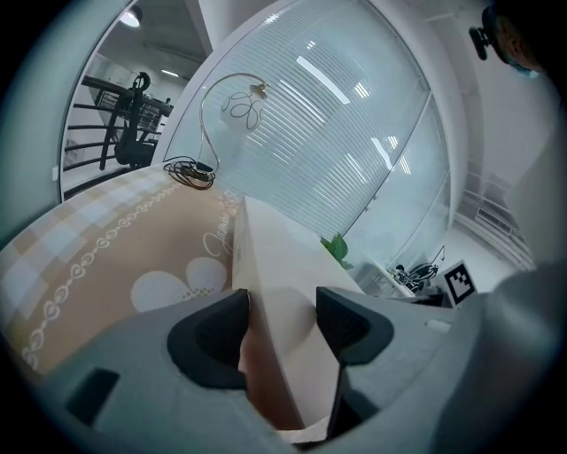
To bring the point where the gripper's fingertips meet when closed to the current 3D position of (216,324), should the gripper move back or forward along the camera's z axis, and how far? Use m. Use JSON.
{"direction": "back", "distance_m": 0.045}

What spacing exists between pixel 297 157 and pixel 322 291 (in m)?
0.603

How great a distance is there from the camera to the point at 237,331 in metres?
0.086

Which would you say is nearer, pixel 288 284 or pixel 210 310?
pixel 210 310

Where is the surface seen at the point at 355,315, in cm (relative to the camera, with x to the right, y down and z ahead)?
(4.3, 5.4, 6.5)

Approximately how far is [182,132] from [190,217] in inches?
16.96

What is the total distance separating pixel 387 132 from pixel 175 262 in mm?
1098

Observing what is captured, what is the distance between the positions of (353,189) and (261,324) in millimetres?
833

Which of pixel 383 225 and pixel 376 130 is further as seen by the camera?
pixel 383 225

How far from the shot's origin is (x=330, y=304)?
3.56 inches

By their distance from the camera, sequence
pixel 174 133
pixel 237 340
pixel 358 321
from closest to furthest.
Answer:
pixel 358 321 → pixel 237 340 → pixel 174 133

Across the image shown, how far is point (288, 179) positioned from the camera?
0.619 metres

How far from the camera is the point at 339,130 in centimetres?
56.1

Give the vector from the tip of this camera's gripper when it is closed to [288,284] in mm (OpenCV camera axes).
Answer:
(-3, 6, 14)

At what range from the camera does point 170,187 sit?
0.278 m

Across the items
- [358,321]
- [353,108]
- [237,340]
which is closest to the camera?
[358,321]

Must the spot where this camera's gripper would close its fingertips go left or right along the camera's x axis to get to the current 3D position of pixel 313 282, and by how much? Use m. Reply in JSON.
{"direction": "right", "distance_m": 0.026}

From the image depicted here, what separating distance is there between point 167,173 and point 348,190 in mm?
845

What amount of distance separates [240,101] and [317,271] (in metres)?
0.444

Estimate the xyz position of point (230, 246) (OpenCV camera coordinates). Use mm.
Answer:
(-104, 44, 255)

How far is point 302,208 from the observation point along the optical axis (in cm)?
71.3

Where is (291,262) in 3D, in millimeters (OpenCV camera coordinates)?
(10, 45, 149)

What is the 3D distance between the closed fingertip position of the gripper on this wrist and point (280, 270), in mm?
26

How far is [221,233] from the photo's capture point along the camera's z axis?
10.51 inches

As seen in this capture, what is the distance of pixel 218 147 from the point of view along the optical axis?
18.54 inches

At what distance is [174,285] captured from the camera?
0.125 m

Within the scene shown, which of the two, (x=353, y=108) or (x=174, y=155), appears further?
(x=353, y=108)
